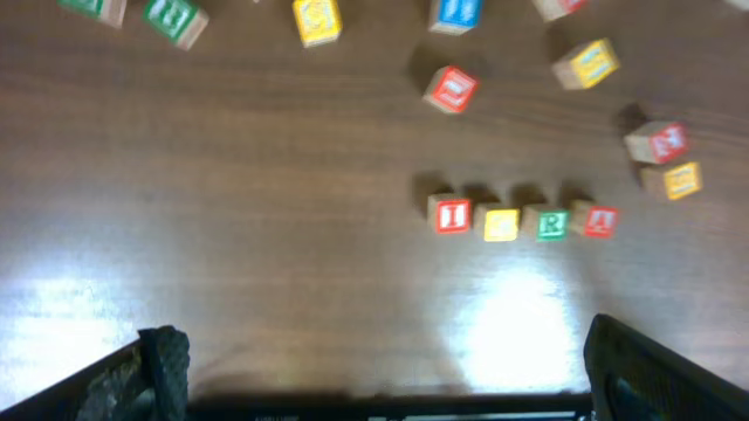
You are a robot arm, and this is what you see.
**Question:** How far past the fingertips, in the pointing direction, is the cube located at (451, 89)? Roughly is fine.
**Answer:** I'd say 27 cm.

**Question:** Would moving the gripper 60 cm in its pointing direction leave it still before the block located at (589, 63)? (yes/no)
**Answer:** no

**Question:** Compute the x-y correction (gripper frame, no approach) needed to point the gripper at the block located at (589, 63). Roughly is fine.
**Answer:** Move the gripper 19 cm right and 4 cm up.

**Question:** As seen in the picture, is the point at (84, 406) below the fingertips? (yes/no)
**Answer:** Yes.

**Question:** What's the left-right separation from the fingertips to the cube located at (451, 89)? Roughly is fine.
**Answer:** Just about 6 cm right.

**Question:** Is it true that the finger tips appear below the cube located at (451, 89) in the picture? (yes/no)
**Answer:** Yes.

